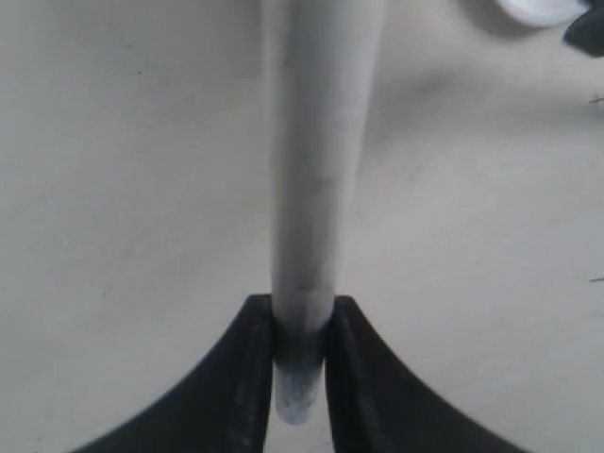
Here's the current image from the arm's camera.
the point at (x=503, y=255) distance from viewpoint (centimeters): 28.2
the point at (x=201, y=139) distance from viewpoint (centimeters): 28.8
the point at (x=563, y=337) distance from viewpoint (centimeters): 28.4
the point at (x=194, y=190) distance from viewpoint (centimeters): 29.1
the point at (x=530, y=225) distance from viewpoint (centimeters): 28.0
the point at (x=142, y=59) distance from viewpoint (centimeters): 28.5
